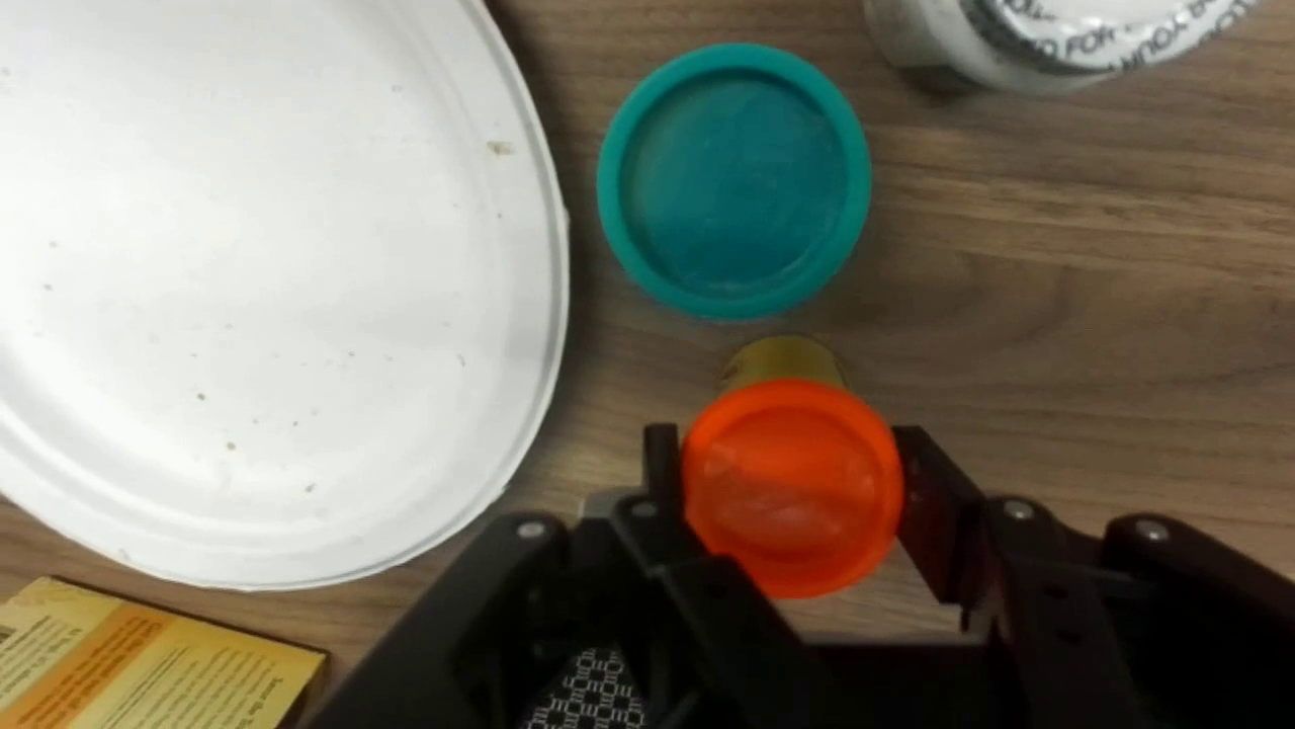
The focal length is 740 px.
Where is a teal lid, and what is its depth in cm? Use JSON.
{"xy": [735, 168], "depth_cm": 13.9}
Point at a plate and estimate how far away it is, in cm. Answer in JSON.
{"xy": [285, 219], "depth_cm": 20.8}
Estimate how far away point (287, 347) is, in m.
0.223
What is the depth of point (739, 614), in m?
0.092
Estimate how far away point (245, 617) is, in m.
0.269
